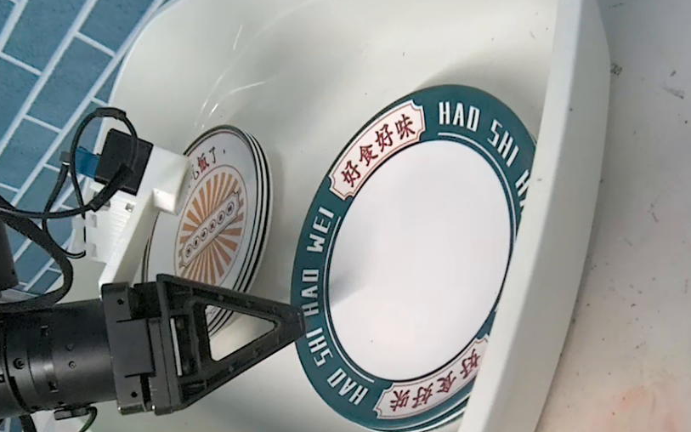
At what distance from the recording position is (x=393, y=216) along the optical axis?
1.190ft

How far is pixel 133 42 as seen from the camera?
1.790 feet

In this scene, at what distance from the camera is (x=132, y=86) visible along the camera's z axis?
55.2cm

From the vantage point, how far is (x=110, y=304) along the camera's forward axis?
11.47 inches

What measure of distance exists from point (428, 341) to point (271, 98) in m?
0.282

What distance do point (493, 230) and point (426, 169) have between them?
0.062 meters

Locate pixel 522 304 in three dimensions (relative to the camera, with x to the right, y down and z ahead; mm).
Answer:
(62, 29, 194)

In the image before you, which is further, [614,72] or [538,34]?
[538,34]

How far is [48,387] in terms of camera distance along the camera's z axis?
29.2cm

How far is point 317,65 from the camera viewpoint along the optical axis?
1.583 ft

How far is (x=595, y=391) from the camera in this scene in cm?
25.1

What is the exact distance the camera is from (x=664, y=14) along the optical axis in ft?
0.961

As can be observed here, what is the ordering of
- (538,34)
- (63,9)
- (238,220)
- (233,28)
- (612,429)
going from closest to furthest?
(612,429) < (538,34) < (238,220) < (233,28) < (63,9)

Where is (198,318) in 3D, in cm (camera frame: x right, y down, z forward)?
(-7.5, 5.1, 29.5)

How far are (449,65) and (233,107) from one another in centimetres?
24.1

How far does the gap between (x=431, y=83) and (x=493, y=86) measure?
51 millimetres

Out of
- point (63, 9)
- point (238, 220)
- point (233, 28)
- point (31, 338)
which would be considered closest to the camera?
point (31, 338)

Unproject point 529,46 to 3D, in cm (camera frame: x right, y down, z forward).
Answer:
(10.4, -8.5, 33.8)

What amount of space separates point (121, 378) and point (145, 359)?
0.050ft

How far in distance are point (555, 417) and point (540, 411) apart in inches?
0.83

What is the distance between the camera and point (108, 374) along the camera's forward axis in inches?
11.54

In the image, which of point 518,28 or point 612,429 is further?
point 518,28

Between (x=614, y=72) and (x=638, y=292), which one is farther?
(x=614, y=72)
